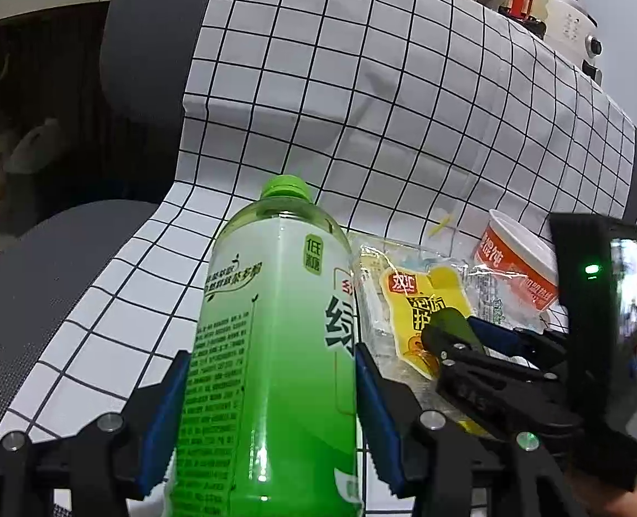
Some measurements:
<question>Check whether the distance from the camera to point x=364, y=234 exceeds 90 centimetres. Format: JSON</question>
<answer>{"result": false}</answer>
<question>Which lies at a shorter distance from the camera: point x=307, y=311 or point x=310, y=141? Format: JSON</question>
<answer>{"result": "point x=307, y=311"}</answer>
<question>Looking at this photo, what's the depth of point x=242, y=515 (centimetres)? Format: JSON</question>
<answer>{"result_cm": 6.5}</answer>
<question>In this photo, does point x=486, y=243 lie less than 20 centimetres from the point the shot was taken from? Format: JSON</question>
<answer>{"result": false}</answer>
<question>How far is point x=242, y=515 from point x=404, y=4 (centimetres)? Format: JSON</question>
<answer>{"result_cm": 43.3}</answer>
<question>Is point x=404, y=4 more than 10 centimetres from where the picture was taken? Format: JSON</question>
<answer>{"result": true}</answer>
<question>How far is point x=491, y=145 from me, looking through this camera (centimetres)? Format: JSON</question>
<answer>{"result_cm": 36.8}</answer>
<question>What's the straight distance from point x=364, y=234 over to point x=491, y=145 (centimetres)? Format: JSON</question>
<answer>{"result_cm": 20.0}</answer>
